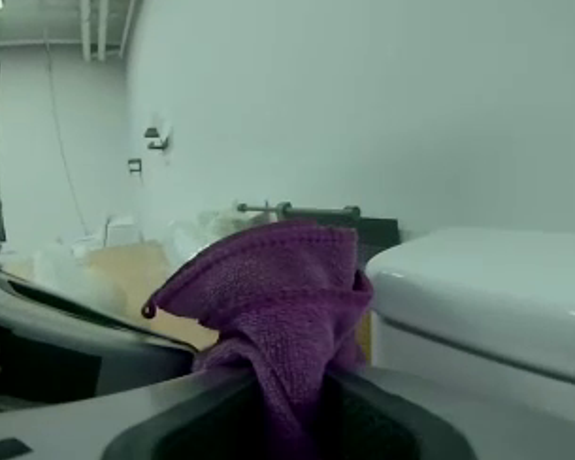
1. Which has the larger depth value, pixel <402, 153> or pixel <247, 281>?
Pixel <402, 153> is further away.
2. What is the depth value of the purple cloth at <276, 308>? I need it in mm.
The purple cloth at <276, 308> sits about 98 mm away.
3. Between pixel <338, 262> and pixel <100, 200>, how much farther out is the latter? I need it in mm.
It's 2871 mm deeper.
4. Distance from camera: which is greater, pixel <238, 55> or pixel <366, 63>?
The more distant is pixel <238, 55>.
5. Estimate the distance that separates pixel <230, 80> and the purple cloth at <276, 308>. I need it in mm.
767 mm or so.
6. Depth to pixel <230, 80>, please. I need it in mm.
712 mm.
